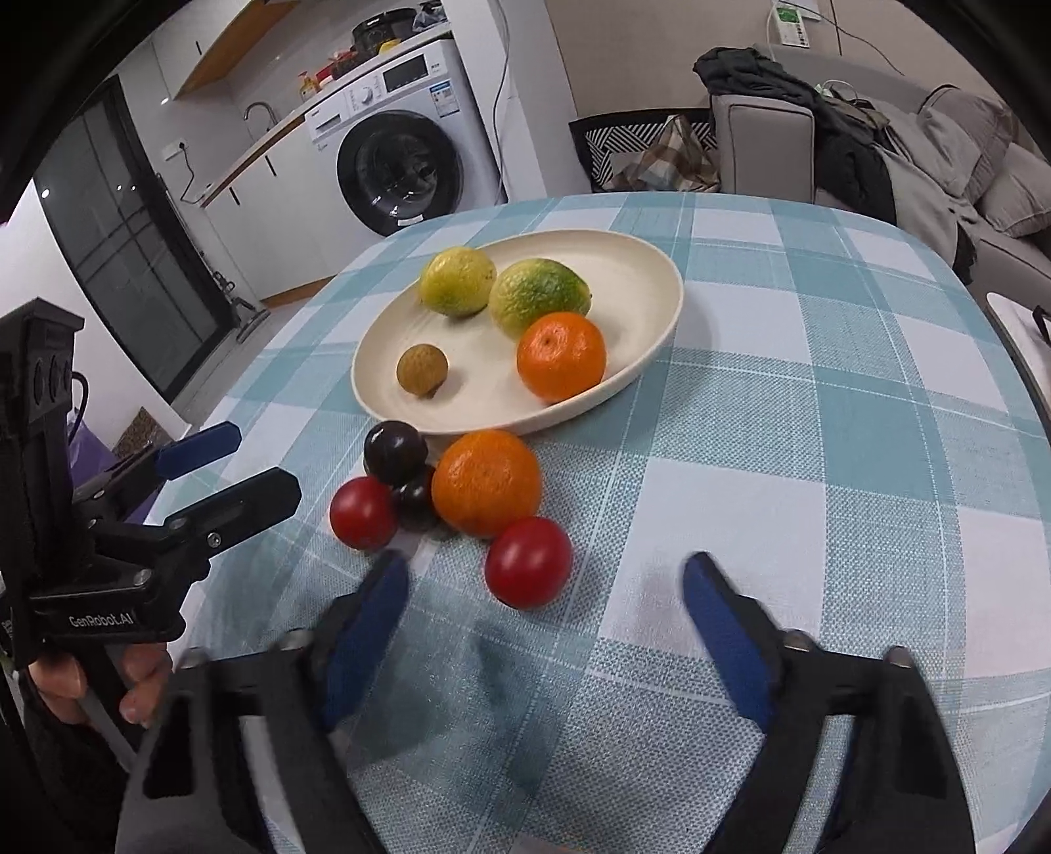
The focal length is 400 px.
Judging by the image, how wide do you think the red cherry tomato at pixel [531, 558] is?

2.6 cm

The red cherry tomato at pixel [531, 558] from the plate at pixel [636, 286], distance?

18.2 cm

